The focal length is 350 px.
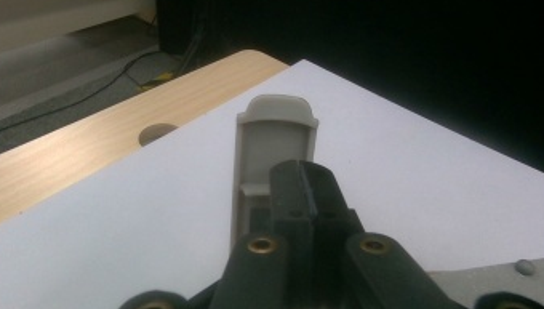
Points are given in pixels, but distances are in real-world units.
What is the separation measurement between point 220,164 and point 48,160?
0.172 metres

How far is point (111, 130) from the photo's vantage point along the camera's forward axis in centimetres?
38.6

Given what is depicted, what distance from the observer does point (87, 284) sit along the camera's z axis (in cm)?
23.6

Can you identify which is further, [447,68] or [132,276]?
[447,68]

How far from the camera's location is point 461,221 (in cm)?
33.0

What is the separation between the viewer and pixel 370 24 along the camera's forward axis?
31.01 inches

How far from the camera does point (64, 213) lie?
27.4 centimetres

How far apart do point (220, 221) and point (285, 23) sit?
791 mm

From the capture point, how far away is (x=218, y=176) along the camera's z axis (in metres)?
0.329

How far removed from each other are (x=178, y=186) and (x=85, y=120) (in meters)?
0.163

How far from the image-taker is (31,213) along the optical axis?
0.270 meters

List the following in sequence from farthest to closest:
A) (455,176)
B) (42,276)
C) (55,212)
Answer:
1. (455,176)
2. (55,212)
3. (42,276)

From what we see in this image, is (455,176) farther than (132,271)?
Yes

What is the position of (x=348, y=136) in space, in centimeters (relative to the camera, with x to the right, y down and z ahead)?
(8.7, -2.0, 40.1)

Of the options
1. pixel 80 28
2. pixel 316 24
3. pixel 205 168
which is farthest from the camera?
pixel 80 28

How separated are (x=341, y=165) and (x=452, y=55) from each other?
1.593ft

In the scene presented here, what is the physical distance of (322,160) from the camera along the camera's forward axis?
1.201 ft

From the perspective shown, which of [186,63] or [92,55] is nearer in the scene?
[186,63]

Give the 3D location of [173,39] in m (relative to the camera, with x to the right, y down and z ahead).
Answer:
(-0.440, -0.513, 1.558)

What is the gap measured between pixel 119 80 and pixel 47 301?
1520 mm

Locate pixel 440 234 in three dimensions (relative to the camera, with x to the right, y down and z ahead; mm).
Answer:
(153, 73, 315)

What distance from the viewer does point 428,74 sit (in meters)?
0.743

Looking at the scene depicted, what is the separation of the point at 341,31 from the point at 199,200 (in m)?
0.674
